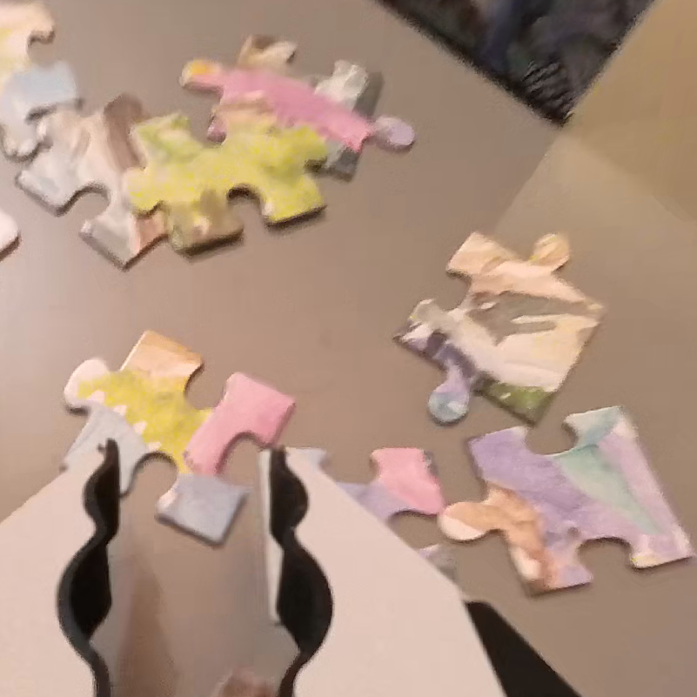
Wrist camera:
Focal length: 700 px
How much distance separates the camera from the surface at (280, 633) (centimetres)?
15.7 centimetres
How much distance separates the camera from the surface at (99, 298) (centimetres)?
19.5 centimetres
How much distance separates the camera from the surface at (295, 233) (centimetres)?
22.5 centimetres
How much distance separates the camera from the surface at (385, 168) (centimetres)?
24.8 centimetres
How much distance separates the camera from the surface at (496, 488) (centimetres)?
19.4 centimetres
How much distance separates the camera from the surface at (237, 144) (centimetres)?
23.4 centimetres
